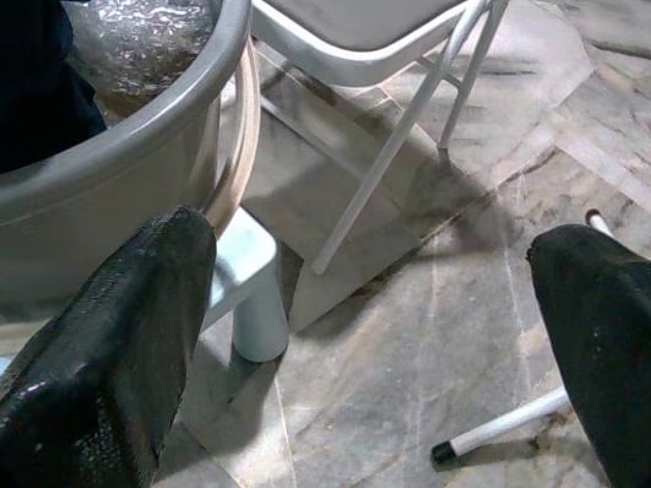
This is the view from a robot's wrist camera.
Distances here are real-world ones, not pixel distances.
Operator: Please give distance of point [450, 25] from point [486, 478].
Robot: 605 mm.
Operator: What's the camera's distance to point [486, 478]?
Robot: 684 mm.
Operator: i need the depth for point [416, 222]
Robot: 878 mm.
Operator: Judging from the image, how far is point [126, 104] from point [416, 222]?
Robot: 669 mm.
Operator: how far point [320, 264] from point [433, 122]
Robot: 421 mm.
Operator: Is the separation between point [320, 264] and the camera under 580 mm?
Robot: No.
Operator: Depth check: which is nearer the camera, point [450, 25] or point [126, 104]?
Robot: Point [126, 104].
